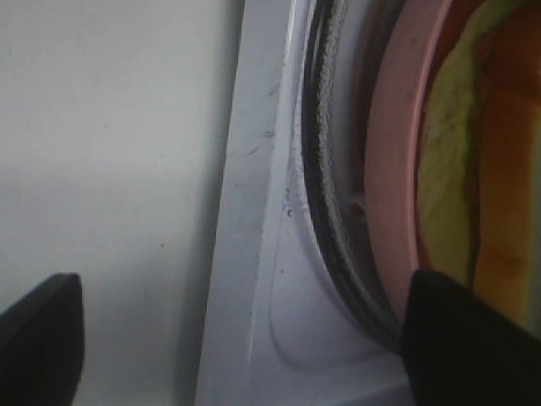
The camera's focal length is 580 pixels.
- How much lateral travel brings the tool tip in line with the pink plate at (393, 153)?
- Right: 2.0in
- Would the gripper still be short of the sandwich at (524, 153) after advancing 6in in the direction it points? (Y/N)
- N
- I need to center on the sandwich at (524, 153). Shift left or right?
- Right
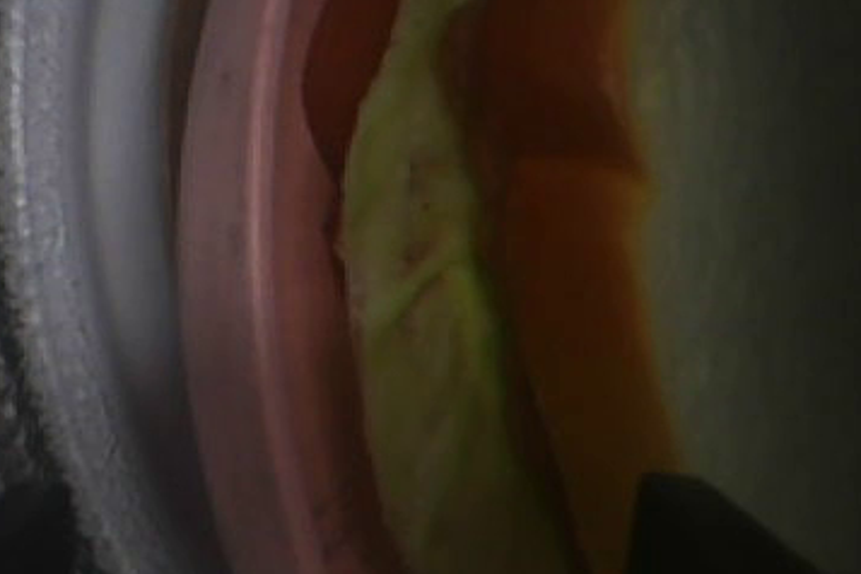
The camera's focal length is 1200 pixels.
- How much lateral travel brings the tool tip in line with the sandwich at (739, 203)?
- Right: 2.1in
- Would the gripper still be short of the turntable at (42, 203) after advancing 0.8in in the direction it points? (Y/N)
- Y
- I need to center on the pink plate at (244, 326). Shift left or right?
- Left
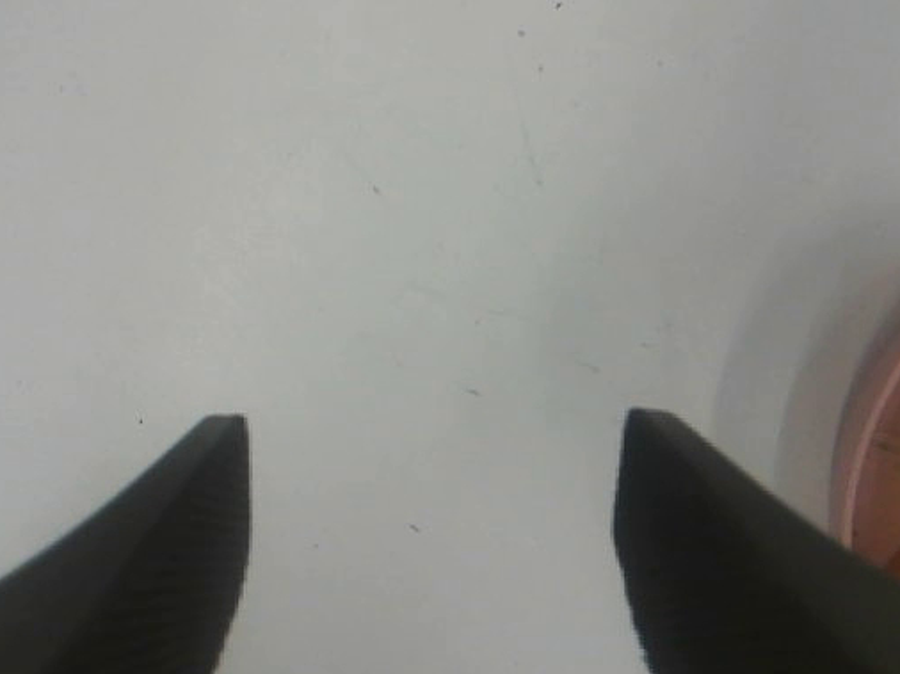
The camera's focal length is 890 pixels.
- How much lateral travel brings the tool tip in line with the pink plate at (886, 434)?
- Right: 6.4in
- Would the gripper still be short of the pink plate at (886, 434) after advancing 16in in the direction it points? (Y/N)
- N
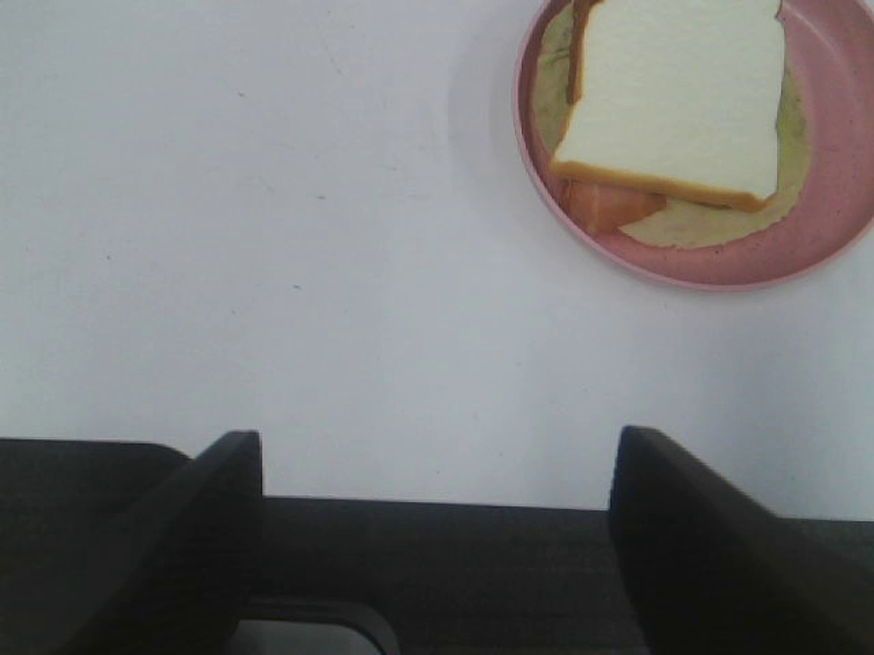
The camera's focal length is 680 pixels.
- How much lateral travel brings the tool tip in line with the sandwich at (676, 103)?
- Right: 4.9in
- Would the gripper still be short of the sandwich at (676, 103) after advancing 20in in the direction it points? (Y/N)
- N
